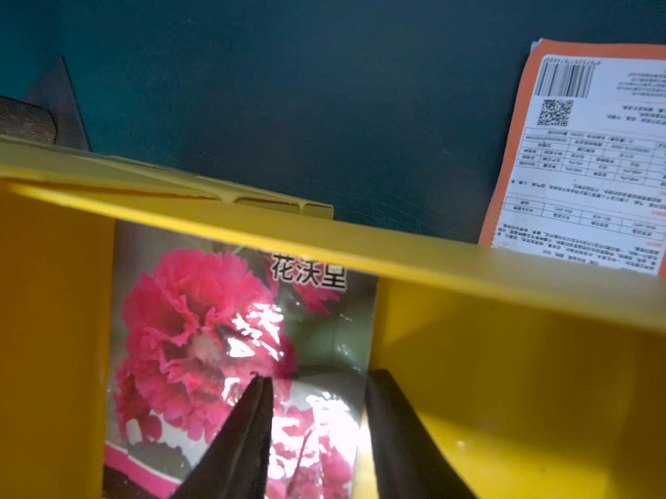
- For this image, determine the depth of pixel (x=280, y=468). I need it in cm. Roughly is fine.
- roughly 10 centimetres
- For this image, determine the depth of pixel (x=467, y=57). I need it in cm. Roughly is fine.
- roughly 21 centimetres
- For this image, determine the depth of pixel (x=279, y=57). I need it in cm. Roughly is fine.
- roughly 26 centimetres
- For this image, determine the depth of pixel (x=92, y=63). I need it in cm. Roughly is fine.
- roughly 34 centimetres
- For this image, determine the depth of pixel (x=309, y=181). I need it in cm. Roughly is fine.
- roughly 26 centimetres
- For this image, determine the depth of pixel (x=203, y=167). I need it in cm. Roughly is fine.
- roughly 29 centimetres
